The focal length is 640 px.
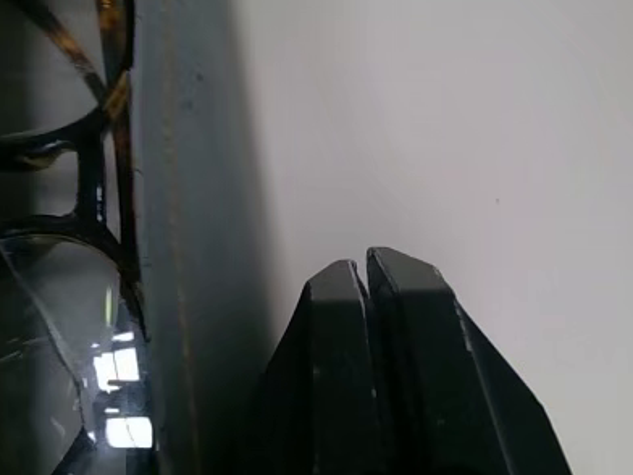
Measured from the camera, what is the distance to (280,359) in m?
0.069

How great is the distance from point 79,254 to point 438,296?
0.198 ft

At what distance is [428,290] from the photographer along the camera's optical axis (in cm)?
7.5

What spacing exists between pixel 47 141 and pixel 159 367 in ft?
0.162

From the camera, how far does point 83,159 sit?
10.8 cm

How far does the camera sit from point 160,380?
80 millimetres

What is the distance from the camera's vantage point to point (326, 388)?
2.46 inches

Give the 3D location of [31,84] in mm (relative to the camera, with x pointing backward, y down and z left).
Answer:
(-111, -27, 50)

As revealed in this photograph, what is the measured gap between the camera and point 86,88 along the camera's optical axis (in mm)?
114

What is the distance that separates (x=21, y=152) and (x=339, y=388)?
7.3 cm

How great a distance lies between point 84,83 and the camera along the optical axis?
0.114 m

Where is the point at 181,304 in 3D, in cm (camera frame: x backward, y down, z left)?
(-9.2, 1.0, 2.0)

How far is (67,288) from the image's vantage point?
0.333ft

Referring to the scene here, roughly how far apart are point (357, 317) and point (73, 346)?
0.051 metres

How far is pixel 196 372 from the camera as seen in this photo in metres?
0.086

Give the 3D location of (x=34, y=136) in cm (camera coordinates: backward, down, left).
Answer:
(-10.8, -1.7, 4.8)

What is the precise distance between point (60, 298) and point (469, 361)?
0.220ft
